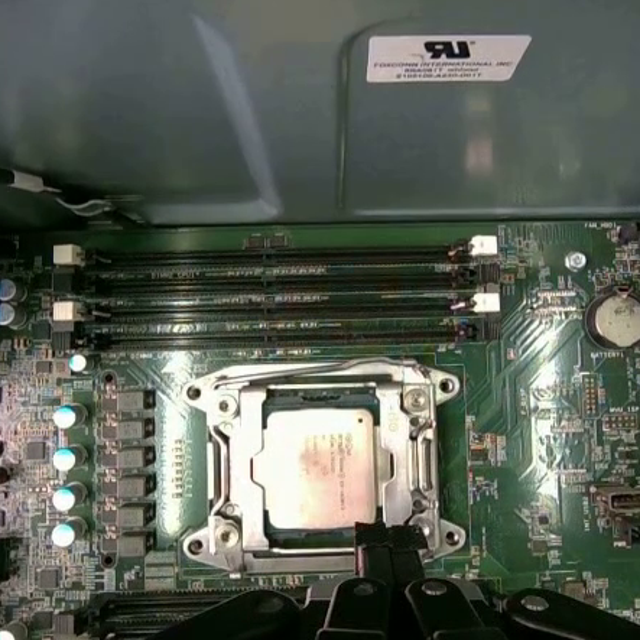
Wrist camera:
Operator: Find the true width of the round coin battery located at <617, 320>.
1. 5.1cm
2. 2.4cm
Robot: 2.
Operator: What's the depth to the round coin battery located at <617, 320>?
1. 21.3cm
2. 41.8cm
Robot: 1.
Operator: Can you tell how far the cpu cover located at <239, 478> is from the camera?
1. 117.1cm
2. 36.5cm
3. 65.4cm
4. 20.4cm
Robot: 4.
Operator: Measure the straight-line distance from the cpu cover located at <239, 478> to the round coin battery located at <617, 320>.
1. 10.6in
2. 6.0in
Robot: 2.
